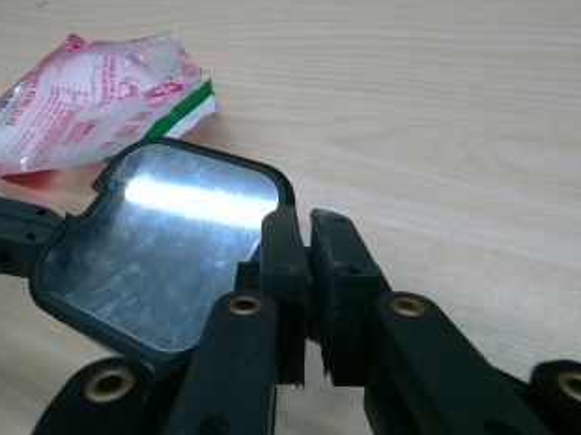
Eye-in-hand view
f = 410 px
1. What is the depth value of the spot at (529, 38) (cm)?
around 28.9 cm
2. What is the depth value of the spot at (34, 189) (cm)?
around 27.5 cm
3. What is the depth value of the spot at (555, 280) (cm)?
around 19.3 cm
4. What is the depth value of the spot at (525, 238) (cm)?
around 20.6 cm
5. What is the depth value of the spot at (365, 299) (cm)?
around 7.6 cm
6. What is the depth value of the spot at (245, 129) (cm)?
around 27.8 cm
